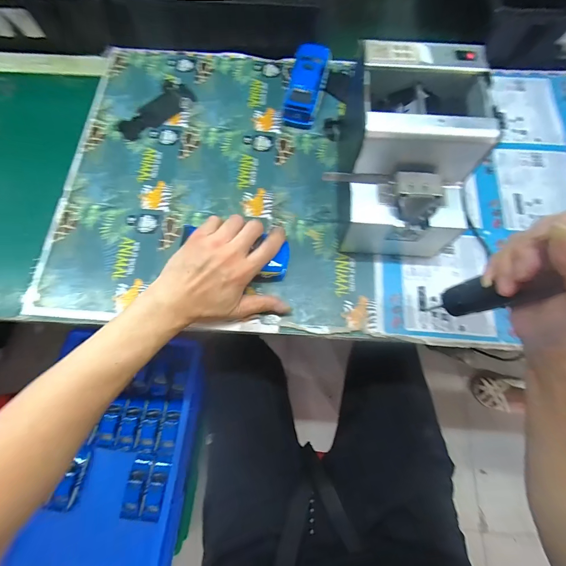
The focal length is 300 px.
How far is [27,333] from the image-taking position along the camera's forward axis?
103.9 centimetres

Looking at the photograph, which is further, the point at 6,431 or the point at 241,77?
the point at 241,77

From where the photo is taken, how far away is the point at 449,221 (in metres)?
0.317

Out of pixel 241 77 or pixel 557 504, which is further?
pixel 241 77

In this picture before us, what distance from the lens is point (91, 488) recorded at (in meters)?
0.739

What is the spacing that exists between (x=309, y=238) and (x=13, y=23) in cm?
57.2

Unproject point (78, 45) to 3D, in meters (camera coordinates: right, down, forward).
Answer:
(-0.341, -0.396, 0.506)

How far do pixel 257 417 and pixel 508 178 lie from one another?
1.754ft

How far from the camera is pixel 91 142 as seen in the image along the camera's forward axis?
449 millimetres

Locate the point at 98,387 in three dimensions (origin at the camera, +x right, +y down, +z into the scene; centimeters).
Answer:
(-16.2, 9.2, 26.7)

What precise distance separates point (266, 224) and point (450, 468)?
47.4 cm

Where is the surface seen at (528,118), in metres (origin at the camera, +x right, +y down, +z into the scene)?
(0.376, -0.252, 0.466)

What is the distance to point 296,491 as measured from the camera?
45.5 centimetres

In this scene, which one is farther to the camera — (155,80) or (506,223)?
(155,80)

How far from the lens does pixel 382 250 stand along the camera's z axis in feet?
1.296

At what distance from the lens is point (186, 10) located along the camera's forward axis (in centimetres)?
47.4

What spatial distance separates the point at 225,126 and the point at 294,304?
0.960 ft

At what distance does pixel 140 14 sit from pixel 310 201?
0.402m

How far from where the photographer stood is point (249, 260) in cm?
33.2

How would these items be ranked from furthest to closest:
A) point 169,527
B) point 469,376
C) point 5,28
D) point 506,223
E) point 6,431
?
point 469,376
point 169,527
point 5,28
point 506,223
point 6,431

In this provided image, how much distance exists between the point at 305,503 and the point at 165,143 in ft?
1.857

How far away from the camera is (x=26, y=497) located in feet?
0.759

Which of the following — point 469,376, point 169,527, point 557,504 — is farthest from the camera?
point 469,376
